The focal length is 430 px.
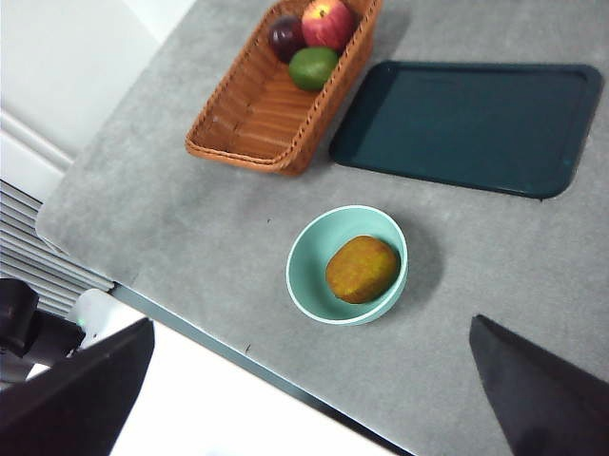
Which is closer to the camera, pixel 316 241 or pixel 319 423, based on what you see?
pixel 319 423

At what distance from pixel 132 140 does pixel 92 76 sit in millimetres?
882

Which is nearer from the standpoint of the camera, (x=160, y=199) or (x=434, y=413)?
(x=434, y=413)

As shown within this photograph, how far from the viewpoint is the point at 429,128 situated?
1.617 ft

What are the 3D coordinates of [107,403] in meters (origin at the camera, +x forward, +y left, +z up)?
(0.099, 0.047, -0.041)

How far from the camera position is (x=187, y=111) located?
0.723 meters

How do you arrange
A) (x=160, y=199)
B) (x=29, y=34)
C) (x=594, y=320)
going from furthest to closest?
(x=29, y=34)
(x=160, y=199)
(x=594, y=320)

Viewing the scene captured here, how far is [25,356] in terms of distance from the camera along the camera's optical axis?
0.516m

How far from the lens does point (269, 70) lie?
644mm

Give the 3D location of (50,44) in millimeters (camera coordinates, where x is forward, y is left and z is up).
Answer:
(1316, 800, 561)

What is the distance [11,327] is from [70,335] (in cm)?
9.0

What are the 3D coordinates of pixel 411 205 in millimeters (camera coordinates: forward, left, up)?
(462, -107, 23)

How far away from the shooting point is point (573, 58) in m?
0.460

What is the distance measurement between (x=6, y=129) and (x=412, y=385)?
1427 mm

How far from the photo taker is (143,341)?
11.6 cm

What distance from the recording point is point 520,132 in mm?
441

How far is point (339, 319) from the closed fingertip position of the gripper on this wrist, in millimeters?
281

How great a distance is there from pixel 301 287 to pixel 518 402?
331 millimetres

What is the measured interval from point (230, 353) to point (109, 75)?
4.433 feet

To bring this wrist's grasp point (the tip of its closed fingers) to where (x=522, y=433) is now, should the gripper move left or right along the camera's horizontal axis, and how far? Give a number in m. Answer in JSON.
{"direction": "right", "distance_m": 0.047}

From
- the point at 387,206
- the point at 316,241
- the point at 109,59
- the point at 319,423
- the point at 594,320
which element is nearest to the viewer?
the point at 594,320

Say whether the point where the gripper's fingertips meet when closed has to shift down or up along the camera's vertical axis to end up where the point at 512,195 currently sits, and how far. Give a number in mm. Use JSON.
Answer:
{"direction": "up", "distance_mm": 61}

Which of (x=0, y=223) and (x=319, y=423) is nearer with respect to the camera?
(x=319, y=423)

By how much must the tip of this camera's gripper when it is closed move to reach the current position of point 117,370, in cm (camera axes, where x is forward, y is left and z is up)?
(-2.1, 4.7, -0.5)

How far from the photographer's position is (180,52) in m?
0.828

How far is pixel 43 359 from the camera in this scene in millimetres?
537

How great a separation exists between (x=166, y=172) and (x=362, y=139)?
0.324 m
